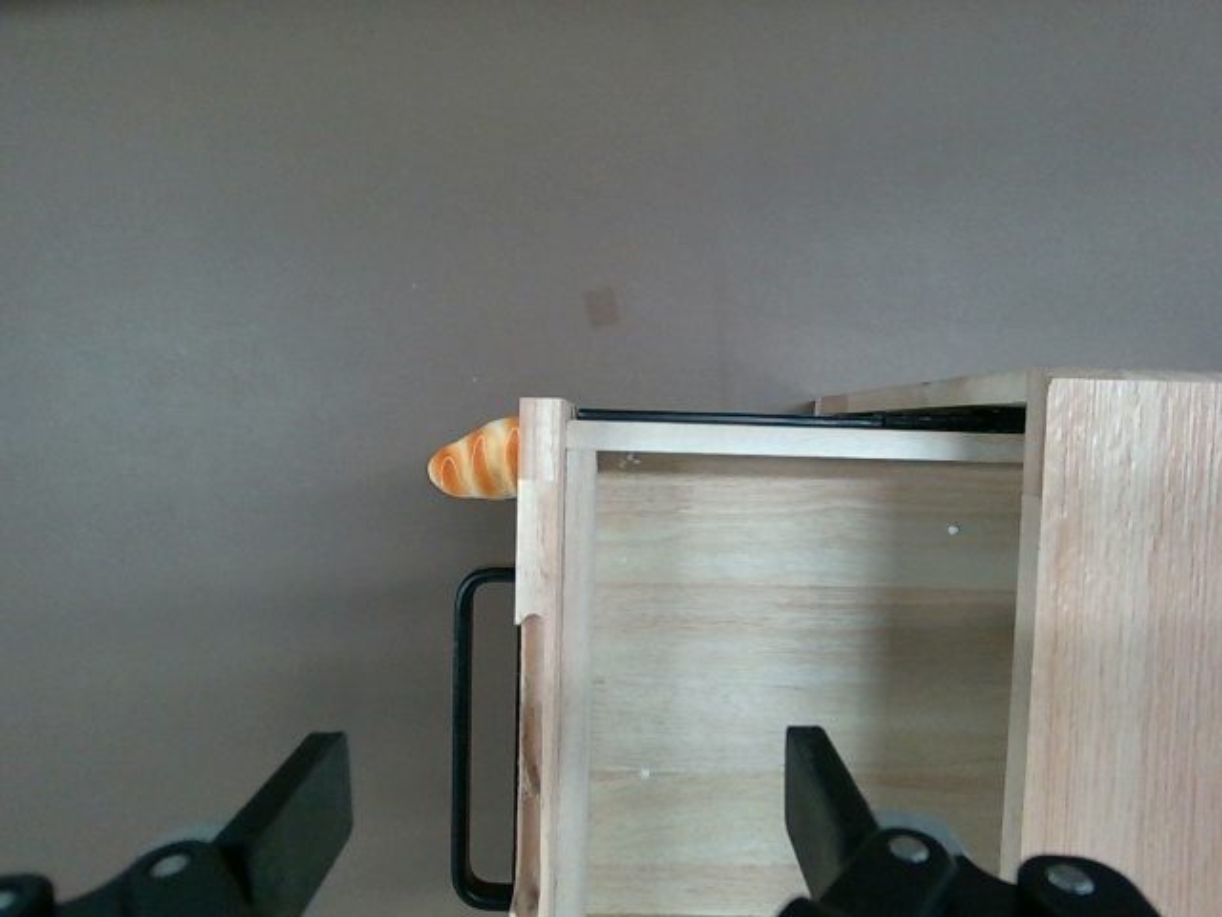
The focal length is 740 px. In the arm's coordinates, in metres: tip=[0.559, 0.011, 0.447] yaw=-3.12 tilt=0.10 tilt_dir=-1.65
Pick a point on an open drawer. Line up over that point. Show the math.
Open drawer: pixel (802, 650)
Spot straight below the gripper: (583, 563)
Error right in the picture ≈ 0.117 m
Error up in the picture ≈ -0.063 m
Picture right, in the arm's axes = (cos(yaw), sin(yaw)) = (cos(-3.12), sin(-3.12)) = (-1.000, -0.022)
Picture up, in the arm's axes = (-sin(yaw), cos(yaw)) = (0.022, -1.000)
Move = error right × picture right + error up × picture up = 0.117 × (-1.000, -0.022) + (-0.063) × (0.022, -1.000) = (-0.118, 0.060) m
Goal = tip + move = (0.559, 0.011) + (-0.118, 0.060) = (0.441, 0.071) m
Length of the move = √((-0.118)² + 0.060²) = 0.132 m
Lined up before the move (within 0.02 m)? 0.132 ≥ 0.02, so no
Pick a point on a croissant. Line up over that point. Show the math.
Croissant: pixel (478, 463)
Spot straight below the gripper: (583, 563)
Error right in the picture ≈ -0.087 m
Error up in the picture ≈ 0.032 m
Picture right, in the arm's axes = (cos(yaw), sin(yaw)) = (cos(-3.12), sin(-3.12)) = (-1.000, -0.022)
Picture up, in the arm's axes = (-sin(yaw), cos(yaw)) = (0.022, -1.000)
Move = error right × picture right + error up × picture up = -0.087 × (-1.000, -0.022) + 0.032 × (0.022, -1.000) = (0.088, -0.030) m
Goal = tip + move = (0.559, 0.011) + (0.088, -0.030) = (0.647, -0.019) m
Length of the move = √(0.088² + (-0.030)²) = 0.093 m
Lined up before the move (within 0.02 m)? 0.093 ≥ 0.02, so no
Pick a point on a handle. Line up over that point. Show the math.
Handle: pixel (461, 736)
Spot straight below the gripper: (583, 563)
Error right in the picture ≈ -0.059 m
Error up in the picture ≈ -0.084 m
Picture right, in the arm's axes = (cos(yaw), sin(yaw)) = (cos(-3.12), sin(-3.12)) = (-1.000, -0.022)
Picture up, in the arm's axes = (-sin(yaw), cos(yaw)) = (0.022, -1.000)
Move = error right × picture right + error up × picture up = -0.059 × (-1.000, -0.022) + (-0.084) × (0.022, -1.000) = (0.057, 0.085) m
Goal = tip + move = (0.559, 0.011) + (0.057, 0.085) = (0.616, 0.096) m
Length of the move = √(0.057² + 0.085²) = 0.102 m
Lined up before the move (within 0.02 m)? 0.102 ≥ 0.02, so no
